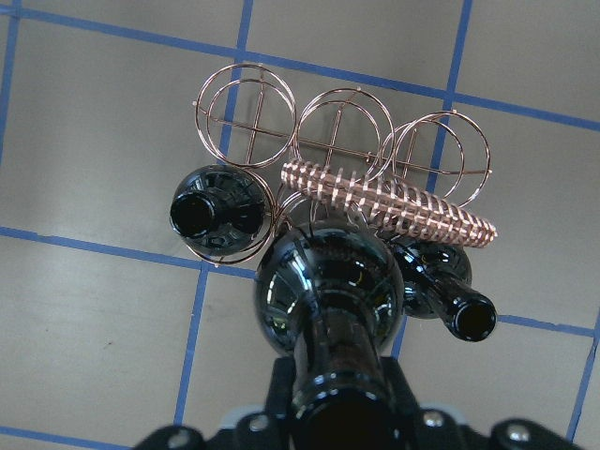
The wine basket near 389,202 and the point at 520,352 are forty-four centimetres apart.
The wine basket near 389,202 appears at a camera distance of seventeen centimetres.
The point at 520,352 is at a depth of fifty-two centimetres.
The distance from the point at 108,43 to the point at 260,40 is sixteen centimetres.
